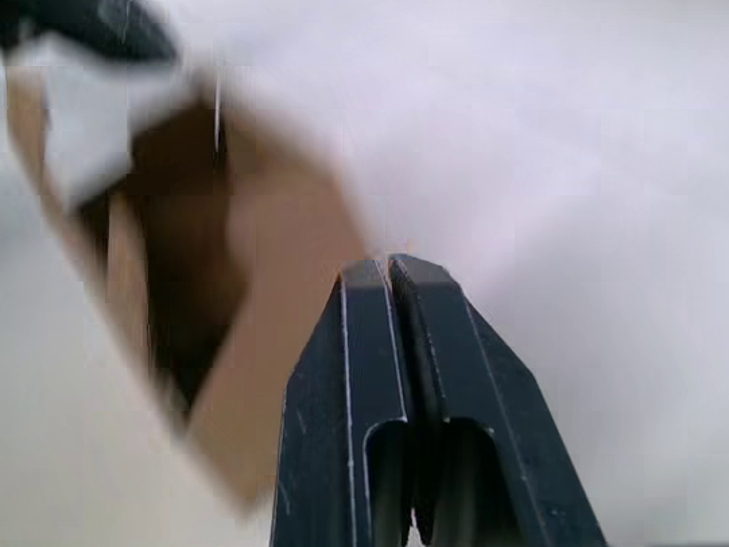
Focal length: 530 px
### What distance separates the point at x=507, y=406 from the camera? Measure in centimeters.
6.3 centimeters

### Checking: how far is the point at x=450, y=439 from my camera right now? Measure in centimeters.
6.2 centimeters

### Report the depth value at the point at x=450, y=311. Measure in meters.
0.072 meters

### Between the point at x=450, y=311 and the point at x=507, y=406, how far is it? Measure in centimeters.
1.5 centimeters

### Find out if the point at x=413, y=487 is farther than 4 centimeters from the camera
yes

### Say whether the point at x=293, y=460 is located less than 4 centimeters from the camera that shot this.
no

